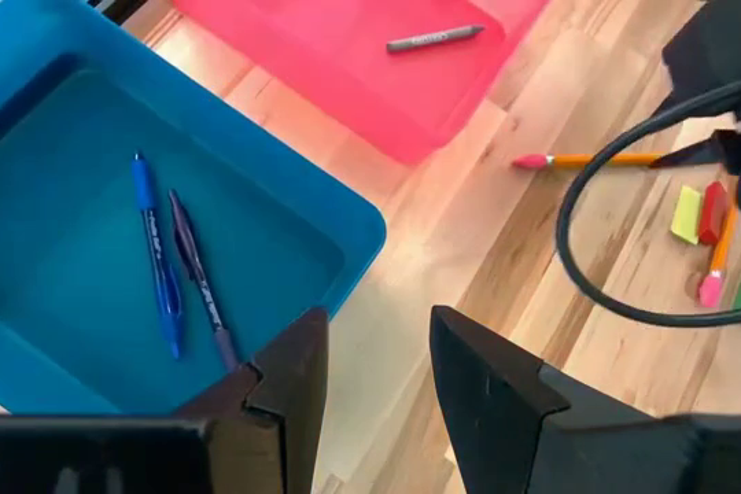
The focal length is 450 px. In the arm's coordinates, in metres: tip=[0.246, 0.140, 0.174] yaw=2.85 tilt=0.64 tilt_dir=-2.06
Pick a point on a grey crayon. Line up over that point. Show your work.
Grey crayon: pixel (434, 39)
Going straight down, the gripper lands at: (322, 358)
Error right in the image ≈ 0.086 m
Error up in the image ≈ 0.252 m
Image right, in the arm's axes = (cos(yaw), sin(yaw)) = (cos(2.85), sin(2.85)) = (-0.958, 0.287)
Image up, in the arm's axes = (-sin(yaw), cos(yaw)) = (-0.287, -0.958)
Move = error right × image right + error up × image up = 0.086 × (-0.958, 0.287) + 0.252 × (-0.287, -0.958) = (-0.155, -0.217) m
Target = tip + move = (0.246, 0.140) + (-0.155, -0.217) = (0.091, -0.077) m
Distance to move = √((-0.155)² + (-0.217)²) = 0.267 m
Lined up before the move (within 0.02 m)? 0.267 ≥ 0.02, so no
